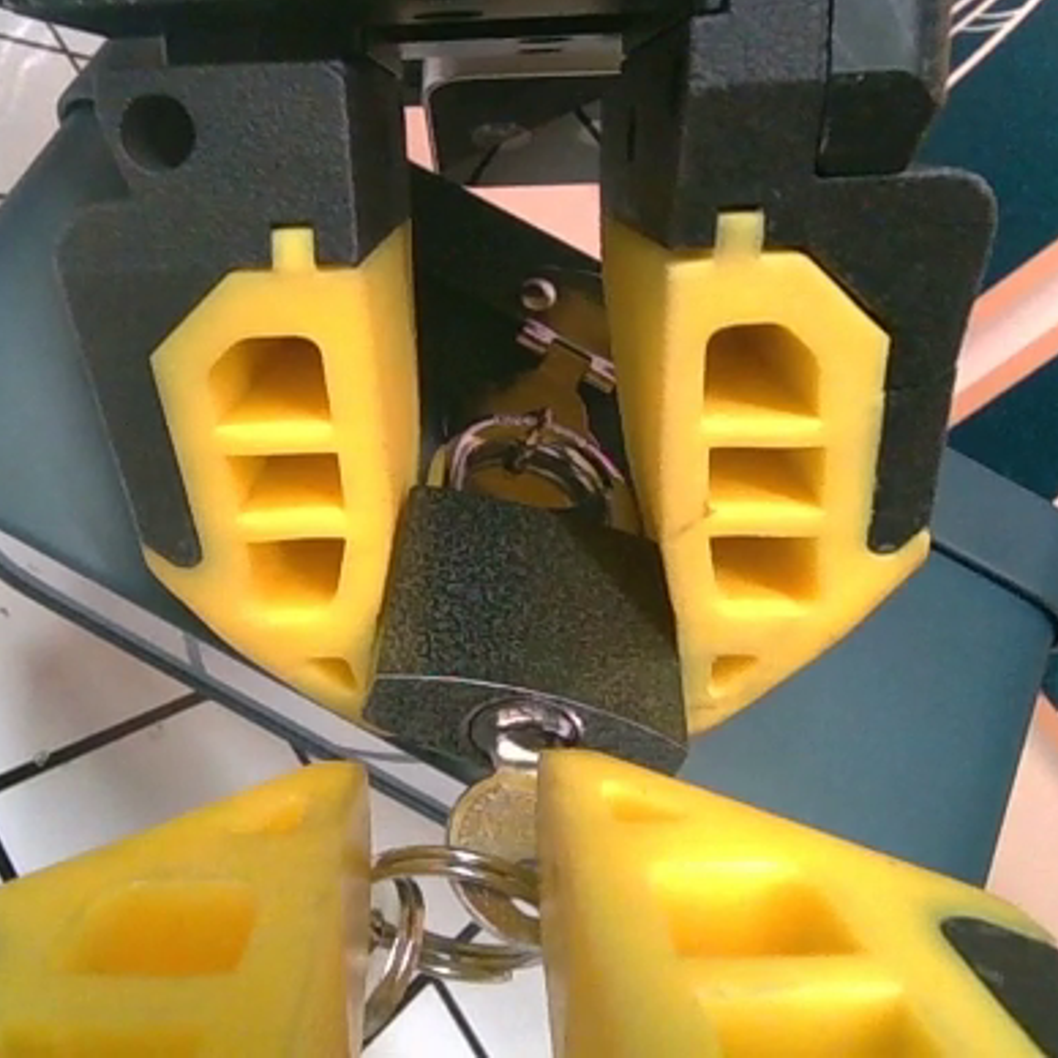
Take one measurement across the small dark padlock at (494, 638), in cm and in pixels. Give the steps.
Physical size ≈ 3.0 cm
Edge pixels: (381, 617), (679, 673)
Size in pixels = √((679 - 381)² + (673 - 617)²) = 303 px
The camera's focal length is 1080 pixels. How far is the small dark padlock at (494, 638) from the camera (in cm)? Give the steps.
Distance from the camera = focal length × physical size / size in pixels = 1080 × 3.0 / 303 = 10.7 cm
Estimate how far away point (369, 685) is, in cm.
10.5
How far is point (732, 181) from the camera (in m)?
0.08
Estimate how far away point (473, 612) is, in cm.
10.5
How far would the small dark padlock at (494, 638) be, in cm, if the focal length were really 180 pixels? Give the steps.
Distance from the camera = focal length × physical size / size in pixels = 180 × 3.0 / 303 = 1.8 cm
